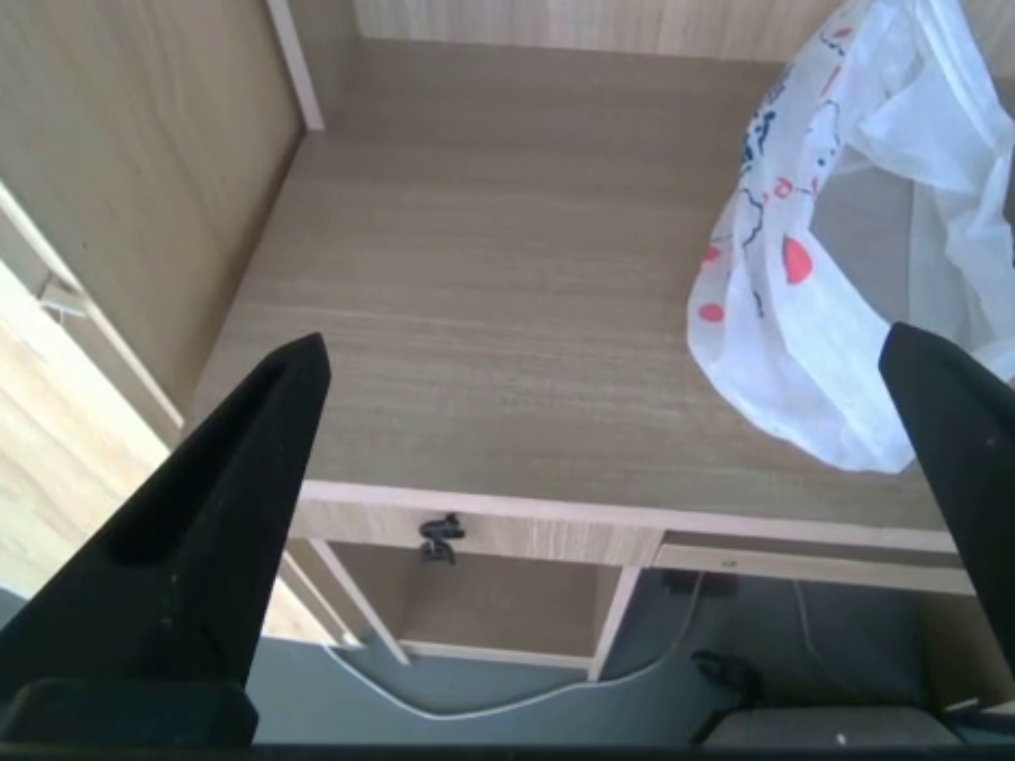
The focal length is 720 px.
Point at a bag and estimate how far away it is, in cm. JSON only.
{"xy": [862, 241], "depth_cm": 54.0}
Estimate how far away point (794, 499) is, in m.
0.425
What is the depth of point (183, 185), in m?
0.456
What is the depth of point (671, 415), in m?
0.455
